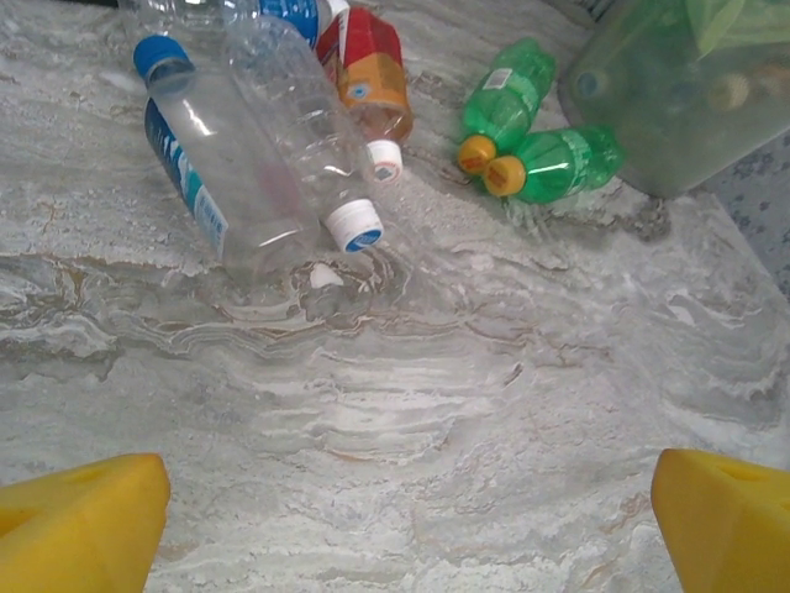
**Question:** Suppose an object were set at the exact midpoint of the green bottle at 500,110 and the blue cap at 157,48. Would it show up left of the green bottle at 500,110 in the image?
**Answer:** Yes.

**Question:** From the camera's view, does the blue cap at 157,48 add to the count of things on the gripper's right side?
**Answer:** No.

**Question:** Would a gripper moving from the blue-labelled bottle at 228,172 to the green bottle at 500,110 need to go leftward in the frame?
**Answer:** No.

**Question:** Trimming the picture strip by strip from its top, does the blue cap at 157,48 survive longer than the blue-labelled bottle at 228,172?
**Answer:** No.

**Question:** From the camera's view, to which side is the blue-labelled bottle at 228,172 displaced from the gripper, right or left?
**Answer:** Left.

**Question:** Suppose someone insists the blue-labelled bottle at 228,172 is not farther from the camera than the green bottle at 500,110. Are they wrong or right?
**Answer:** Right.

